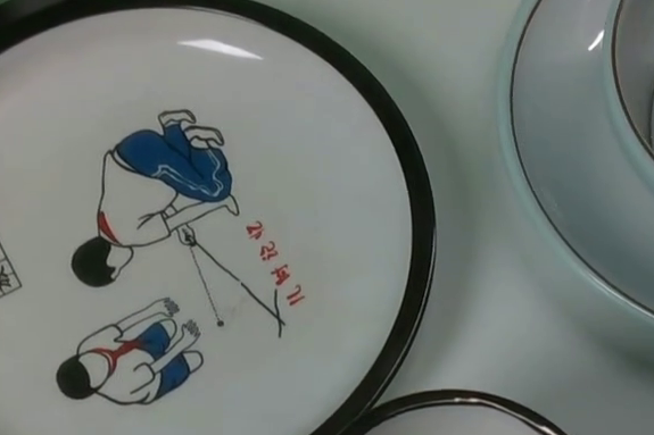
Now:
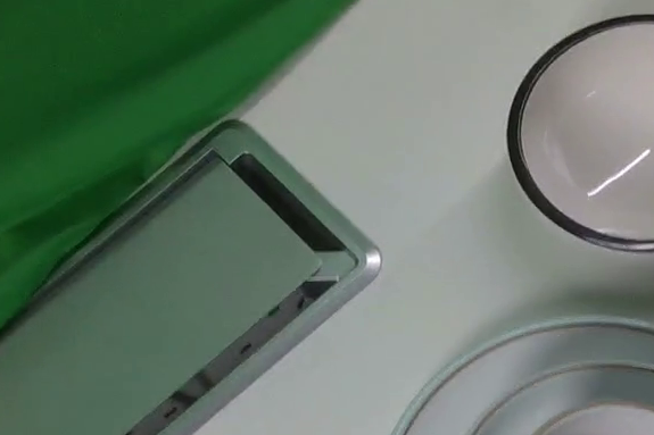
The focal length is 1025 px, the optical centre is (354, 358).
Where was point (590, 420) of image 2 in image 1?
out of view
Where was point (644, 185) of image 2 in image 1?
out of view
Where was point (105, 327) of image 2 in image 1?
out of view
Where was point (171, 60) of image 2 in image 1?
out of view
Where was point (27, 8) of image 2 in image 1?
out of view
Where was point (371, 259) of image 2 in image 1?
out of view
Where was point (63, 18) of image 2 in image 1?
out of view
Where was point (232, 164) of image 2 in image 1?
out of view
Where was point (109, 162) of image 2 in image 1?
out of view
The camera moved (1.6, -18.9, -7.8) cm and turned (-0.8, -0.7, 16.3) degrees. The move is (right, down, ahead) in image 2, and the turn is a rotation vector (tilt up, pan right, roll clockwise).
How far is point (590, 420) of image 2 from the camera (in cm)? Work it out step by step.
Match in image 1: out of view, so can't triangulate
Depth ≈ 36.1 cm
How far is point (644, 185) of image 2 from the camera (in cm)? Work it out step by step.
Match in image 1: out of view, so can't triangulate
Depth ≈ 45.0 cm
